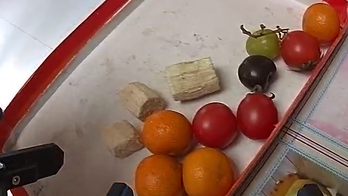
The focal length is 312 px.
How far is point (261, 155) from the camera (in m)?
0.193
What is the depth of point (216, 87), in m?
0.238
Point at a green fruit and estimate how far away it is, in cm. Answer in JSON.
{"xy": [262, 43], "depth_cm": 23.8}
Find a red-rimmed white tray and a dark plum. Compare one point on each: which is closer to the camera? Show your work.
Red-rimmed white tray: pixel (84, 43), depth ~ 28.2 cm
Dark plum: pixel (257, 73), depth ~ 22.6 cm
Depths: 22.6 < 28.2
Answer: dark plum
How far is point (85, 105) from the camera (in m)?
0.262
